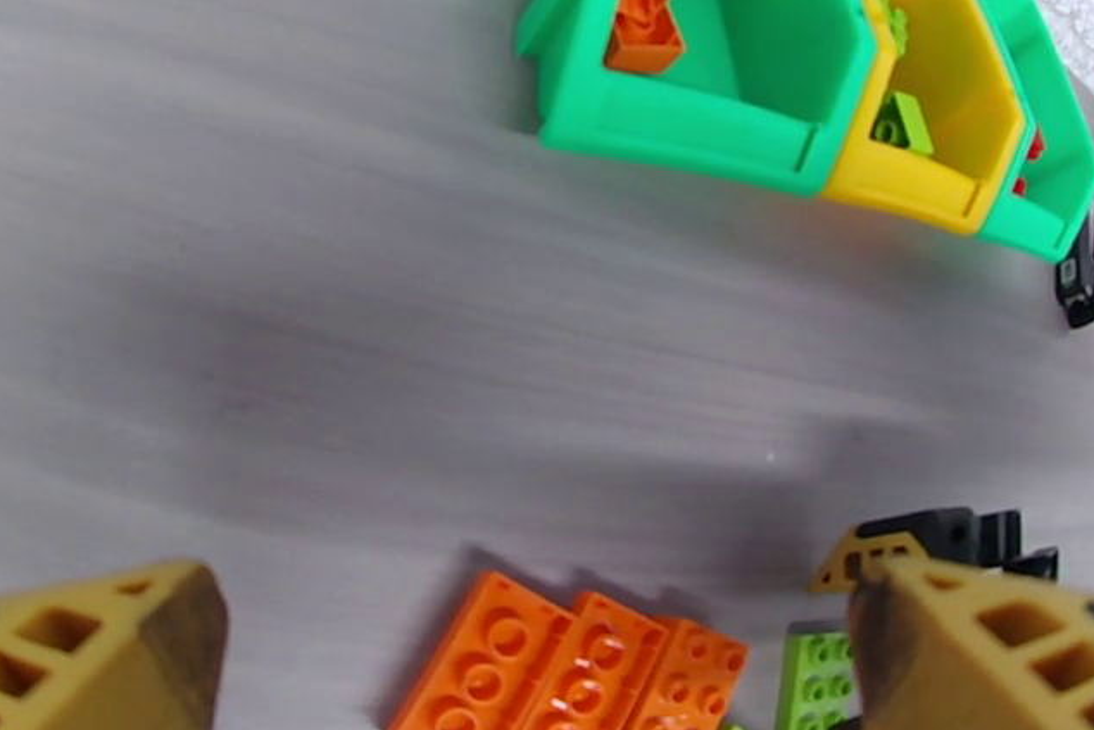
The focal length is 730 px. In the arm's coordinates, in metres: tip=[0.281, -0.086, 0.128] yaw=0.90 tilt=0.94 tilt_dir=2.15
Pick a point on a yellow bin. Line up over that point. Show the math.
Yellow bin: at (913, 194)
Spot straight below the gripper: (365, 578)
Error right in the picture ~ 0.221 m
Error up in the picture ~ 0.150 m
Picture right, in the arm's axes = (cos(yaw), sin(yaw)) = (cos(0.90), sin(0.90)) = (0.622, 0.783)
Picture up, in the arm's axes = (-sin(yaw), cos(yaw)) = (-0.783, 0.622)
Move = error right * picture right + error up * picture up = 0.221 * (0.622, 0.783) + 0.150 * (-0.783, 0.622) = (0.020, 0.266) m
New position = tip + move = (0.281, -0.086) + (0.020, 0.266) = (0.301, 0.180) m
Distance to move = sqrt(0.020**2 + 0.266**2) = 0.267 m
Lined up before the move (within 0.02 m)? 0.267 >= 0.02, so no
